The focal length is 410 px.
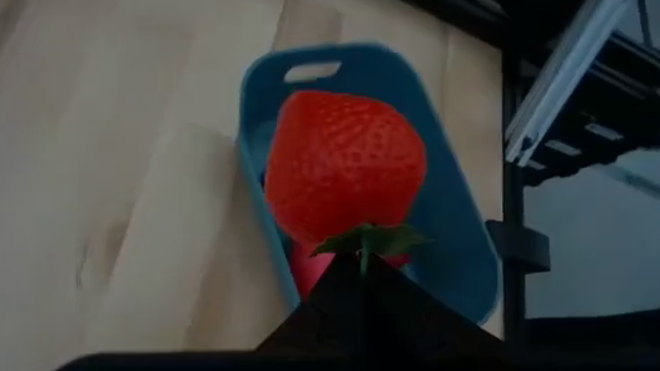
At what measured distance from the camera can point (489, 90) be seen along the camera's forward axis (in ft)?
1.121

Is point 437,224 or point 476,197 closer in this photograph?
point 437,224

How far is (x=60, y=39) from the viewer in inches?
8.52

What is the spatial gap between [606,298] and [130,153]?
1617mm

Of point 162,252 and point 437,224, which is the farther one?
point 437,224

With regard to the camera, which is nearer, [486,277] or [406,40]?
[486,277]

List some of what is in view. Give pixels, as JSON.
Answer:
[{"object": "strawberry", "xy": [345, 167]}]

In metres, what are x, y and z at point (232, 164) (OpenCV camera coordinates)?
(-0.056, -0.012, 0.233)

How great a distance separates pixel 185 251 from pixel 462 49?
0.274 m

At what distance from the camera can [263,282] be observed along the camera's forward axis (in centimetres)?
21.9

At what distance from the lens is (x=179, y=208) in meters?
0.213

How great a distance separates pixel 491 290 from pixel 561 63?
192 millimetres

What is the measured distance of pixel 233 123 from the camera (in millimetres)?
242

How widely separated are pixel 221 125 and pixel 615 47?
1.276ft

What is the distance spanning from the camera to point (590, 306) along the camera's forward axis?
133.4cm

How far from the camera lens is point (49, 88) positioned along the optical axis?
206 millimetres

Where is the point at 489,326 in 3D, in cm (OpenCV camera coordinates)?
(10.6, 9.4, 26.8)

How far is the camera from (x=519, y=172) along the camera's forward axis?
0.322 m
